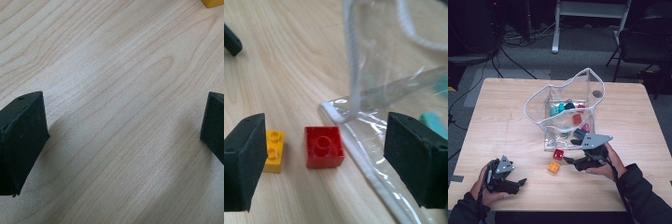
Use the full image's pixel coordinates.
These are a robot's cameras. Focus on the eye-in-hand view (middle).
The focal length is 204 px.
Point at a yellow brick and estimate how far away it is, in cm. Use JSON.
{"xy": [275, 152], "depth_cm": 16.5}
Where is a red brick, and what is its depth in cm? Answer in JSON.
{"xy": [324, 145], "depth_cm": 18.0}
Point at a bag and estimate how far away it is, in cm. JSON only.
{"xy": [402, 93], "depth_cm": 25.2}
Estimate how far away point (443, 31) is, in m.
0.36
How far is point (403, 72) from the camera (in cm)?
27.8
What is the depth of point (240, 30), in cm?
31.0
